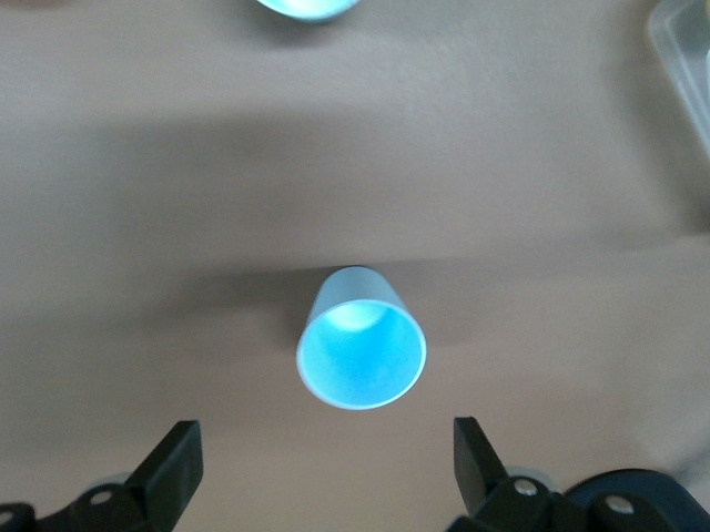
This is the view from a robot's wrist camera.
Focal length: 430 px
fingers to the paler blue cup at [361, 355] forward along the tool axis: 15 cm
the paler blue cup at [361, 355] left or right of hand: right
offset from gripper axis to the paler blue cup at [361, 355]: right: 1 cm, then down: 2 cm
